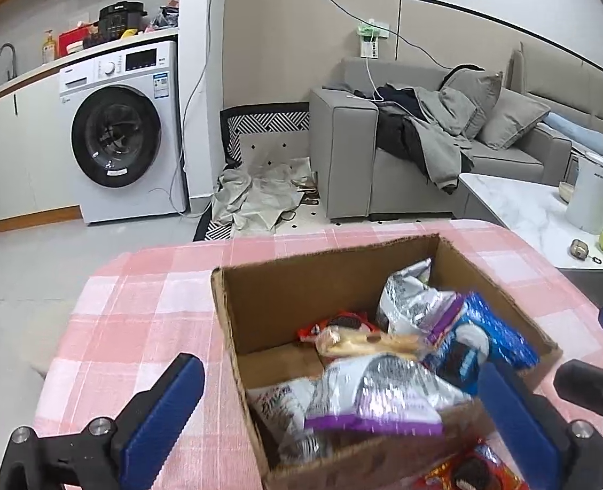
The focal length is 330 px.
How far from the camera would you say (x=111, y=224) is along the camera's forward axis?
213.3cm

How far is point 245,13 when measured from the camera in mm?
2017

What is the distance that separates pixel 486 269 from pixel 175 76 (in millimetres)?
1970

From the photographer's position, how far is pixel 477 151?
1.880 m

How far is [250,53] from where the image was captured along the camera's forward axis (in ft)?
7.175

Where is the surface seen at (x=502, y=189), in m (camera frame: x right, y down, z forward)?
(0.907, -0.267, 1.289)

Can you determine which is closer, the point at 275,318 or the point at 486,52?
the point at 275,318

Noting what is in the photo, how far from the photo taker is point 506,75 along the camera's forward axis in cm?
235.5

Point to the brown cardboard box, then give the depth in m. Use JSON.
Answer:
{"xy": [297, 312], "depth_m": 0.358}

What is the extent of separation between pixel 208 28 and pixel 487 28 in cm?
234.9

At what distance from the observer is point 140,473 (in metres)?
0.067

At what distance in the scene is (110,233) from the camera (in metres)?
2.017

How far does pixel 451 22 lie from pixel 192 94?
216.7cm

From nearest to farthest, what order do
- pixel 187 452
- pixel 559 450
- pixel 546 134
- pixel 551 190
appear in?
pixel 559 450 → pixel 187 452 → pixel 551 190 → pixel 546 134

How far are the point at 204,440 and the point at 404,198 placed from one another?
5.713ft

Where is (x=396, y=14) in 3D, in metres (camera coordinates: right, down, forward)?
(0.691, -1.870, 2.095)

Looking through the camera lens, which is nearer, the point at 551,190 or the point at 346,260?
the point at 346,260

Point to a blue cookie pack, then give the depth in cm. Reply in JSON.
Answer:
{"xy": [489, 344], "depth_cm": 21.5}

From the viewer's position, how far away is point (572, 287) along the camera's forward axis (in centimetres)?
47.8
